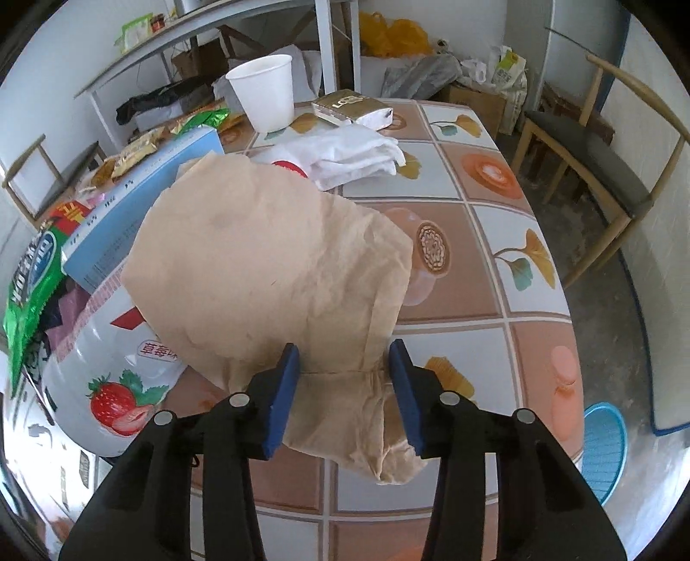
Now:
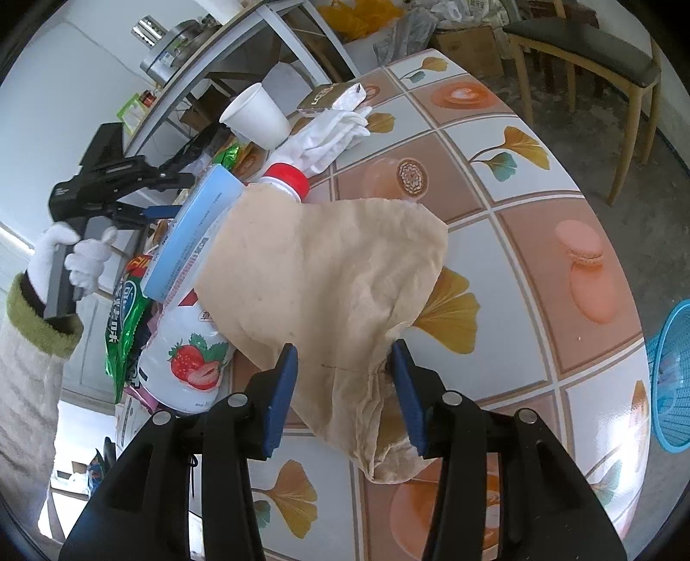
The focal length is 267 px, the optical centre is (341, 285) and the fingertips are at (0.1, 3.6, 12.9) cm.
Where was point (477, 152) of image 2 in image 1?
[502, 248]
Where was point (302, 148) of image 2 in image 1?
[319, 155]
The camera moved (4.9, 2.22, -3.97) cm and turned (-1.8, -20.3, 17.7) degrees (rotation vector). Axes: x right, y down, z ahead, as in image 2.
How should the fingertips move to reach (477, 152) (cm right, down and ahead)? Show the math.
Same point in image 1: (502, 248)
Lens distortion: significant, but it mostly cancels in the depth
With the camera's turn undone = (502, 248) rotated by (1.8, 20.3, -17.7) degrees = (644, 142)
Shift in x = 644 - 477 = 167 px
Pixels from centre = 644 - 341 = 303 px
Depth = (focal length * move right - pixels from centre * move ahead) / shift = (267 * 4.9 - 303 * (-3.97)) / 167 = (1308.3 - (-1202.91)) / 167 = 2511.21 / 167 = 15.0 cm
Right of the camera: about 9.4 cm
Down from the camera: about -9.2 cm
Offset = (right, down, depth) - fingertips = (9.4, -9.2, 15.0) - (0.1, 3.6, 12.9) = (9.3, -12.8, 2.1) cm
Between the fingers? no
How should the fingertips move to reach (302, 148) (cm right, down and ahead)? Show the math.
Same point in image 1: (319, 155)
Lens distortion: significant, but it mostly cancels in the depth
With the camera's turn undone = (319, 155) rotated by (1.8, 20.3, -17.7) degrees = (373, 142)
Shift in x = 373 - 302 = 71 px
Pixels from centre = 373 - 341 = 32 px
Depth = (focal length * move right - pixels from centre * move ahead) / shift = (267 * 4.9 - 32 * (-3.97)) / 71 = (1308.3 - (-127.04)) / 71 = 1435.34 / 71 = 20.2 cm
Right of the camera: about -3.4 cm
Down from the camera: about -11.5 cm
Offset = (right, down, depth) - fingertips = (-3.4, -11.5, 20.2) - (0.1, 3.6, 12.9) = (-3.5, -15.1, 7.3) cm
Between the fingers? no
